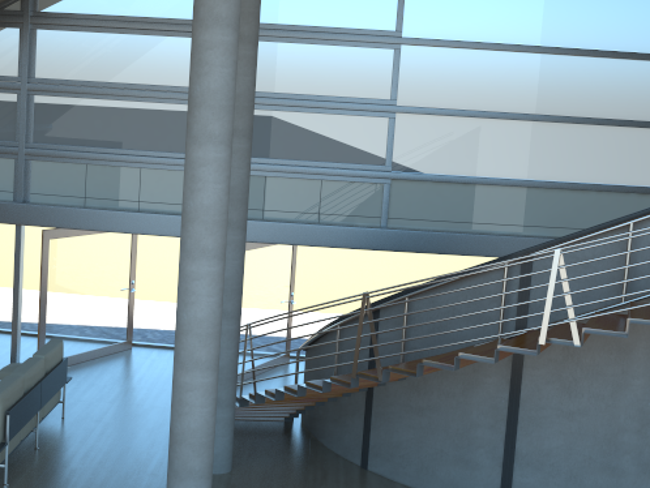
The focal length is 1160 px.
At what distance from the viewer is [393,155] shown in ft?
51.2

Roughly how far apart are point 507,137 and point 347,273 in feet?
39.4

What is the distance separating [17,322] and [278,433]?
4.54 metres

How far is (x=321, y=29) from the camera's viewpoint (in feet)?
50.3

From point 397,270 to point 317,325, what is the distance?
8427mm

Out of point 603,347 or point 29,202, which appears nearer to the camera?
point 603,347

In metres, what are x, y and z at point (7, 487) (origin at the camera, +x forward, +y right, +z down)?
(10.94, -3.06, 2.35)

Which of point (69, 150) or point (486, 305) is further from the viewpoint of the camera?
point (69, 150)

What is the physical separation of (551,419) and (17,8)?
904 centimetres

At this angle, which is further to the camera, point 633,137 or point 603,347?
point 633,137

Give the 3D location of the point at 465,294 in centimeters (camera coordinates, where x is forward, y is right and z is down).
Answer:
(1146, 136, 49)

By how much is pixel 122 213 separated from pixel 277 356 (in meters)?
3.33

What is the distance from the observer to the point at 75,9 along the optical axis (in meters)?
15.4

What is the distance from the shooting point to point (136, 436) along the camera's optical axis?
1296 cm

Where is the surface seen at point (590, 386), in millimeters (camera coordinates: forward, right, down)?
(10949, 2449, 1325)

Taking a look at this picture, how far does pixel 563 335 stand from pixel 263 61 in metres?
6.86

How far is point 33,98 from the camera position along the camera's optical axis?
15548 mm

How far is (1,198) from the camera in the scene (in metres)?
15.7

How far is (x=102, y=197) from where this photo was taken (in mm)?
15617

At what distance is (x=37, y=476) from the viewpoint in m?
11.3

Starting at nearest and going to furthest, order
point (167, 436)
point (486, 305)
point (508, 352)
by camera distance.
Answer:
point (508, 352) < point (486, 305) < point (167, 436)

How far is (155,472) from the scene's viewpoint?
463 inches

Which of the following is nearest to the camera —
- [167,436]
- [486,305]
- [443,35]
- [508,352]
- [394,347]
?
[508,352]
